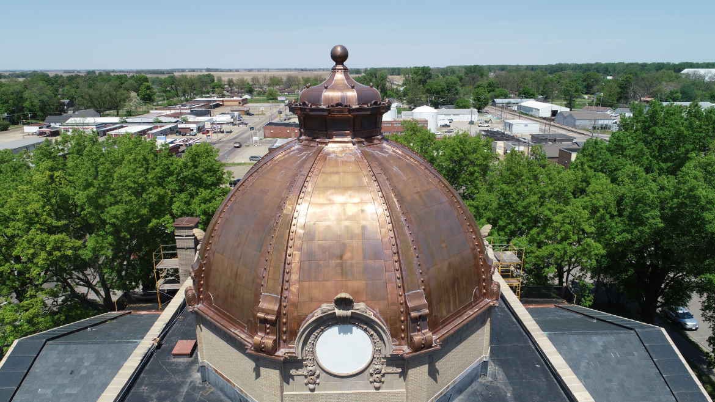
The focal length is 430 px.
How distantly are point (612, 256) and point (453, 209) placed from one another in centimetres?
2774

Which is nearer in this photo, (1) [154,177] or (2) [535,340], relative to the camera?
(2) [535,340]

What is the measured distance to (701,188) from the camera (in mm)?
32000

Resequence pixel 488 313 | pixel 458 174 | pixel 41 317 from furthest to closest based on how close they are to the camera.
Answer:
pixel 458 174, pixel 41 317, pixel 488 313

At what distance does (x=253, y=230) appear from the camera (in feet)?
58.3

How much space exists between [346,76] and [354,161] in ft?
14.4

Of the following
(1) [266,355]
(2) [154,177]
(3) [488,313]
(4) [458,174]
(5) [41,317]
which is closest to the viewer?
(1) [266,355]

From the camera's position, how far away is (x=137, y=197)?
37281mm

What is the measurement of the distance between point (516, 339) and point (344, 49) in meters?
17.0

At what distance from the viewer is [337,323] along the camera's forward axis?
15547 millimetres

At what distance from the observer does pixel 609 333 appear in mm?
24234

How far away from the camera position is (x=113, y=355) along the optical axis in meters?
22.8

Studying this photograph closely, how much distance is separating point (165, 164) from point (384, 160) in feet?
102

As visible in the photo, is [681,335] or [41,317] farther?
[681,335]

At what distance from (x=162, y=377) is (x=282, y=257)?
921 centimetres

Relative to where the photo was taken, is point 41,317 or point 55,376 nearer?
point 55,376

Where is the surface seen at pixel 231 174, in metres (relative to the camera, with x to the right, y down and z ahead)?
(-14.06, -2.96, 48.31)

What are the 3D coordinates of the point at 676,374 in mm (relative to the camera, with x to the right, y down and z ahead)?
(15769, 8586, 21422)

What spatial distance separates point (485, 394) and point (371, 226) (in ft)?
30.4

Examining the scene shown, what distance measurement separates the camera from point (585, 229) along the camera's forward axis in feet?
115

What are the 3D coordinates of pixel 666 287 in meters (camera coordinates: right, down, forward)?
(27.09, 7.58, 38.03)

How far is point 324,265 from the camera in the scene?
1617cm

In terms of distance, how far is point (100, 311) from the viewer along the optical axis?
38.6m
